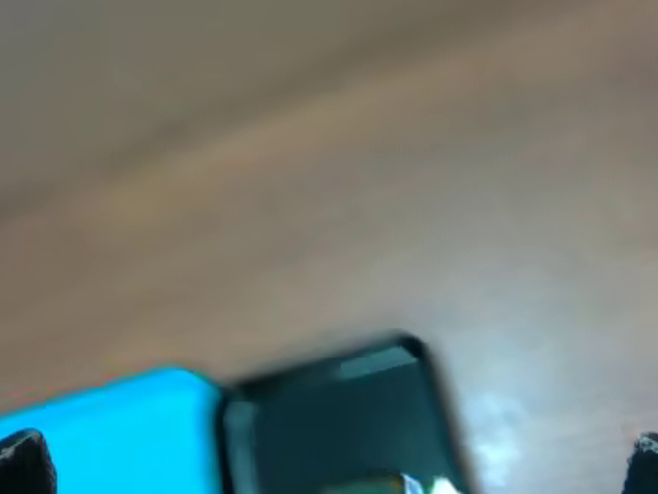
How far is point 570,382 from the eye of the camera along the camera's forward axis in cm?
43.1

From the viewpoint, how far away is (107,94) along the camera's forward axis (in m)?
0.577

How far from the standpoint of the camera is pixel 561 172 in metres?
0.491

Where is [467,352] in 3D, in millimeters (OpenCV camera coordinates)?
(107, 82, 462)

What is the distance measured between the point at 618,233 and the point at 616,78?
144 millimetres

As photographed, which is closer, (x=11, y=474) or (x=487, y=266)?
(x=11, y=474)

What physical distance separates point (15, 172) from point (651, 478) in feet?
2.288

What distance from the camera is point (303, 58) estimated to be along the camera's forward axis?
58.5cm

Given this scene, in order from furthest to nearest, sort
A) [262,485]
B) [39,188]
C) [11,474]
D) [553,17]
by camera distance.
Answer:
[39,188], [553,17], [262,485], [11,474]

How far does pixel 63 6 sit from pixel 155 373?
31.5 cm

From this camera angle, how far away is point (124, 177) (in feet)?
2.104

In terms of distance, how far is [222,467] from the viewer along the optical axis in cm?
48.5

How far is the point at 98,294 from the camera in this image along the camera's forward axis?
595 mm

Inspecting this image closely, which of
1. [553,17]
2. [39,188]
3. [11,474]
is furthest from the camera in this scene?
[39,188]

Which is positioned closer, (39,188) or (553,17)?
(553,17)

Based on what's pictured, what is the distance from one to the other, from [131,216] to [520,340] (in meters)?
0.400

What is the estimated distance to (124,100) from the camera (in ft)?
1.935

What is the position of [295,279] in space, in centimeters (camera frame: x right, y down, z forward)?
(-2.9, 2.9, 53.2)

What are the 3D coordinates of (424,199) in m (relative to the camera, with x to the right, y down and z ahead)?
(0.084, -0.041, 0.521)

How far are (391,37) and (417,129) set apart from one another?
0.349ft

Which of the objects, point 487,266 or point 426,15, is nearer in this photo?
point 487,266

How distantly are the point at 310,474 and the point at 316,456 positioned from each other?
0.014m

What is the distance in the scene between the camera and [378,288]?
1.655 ft
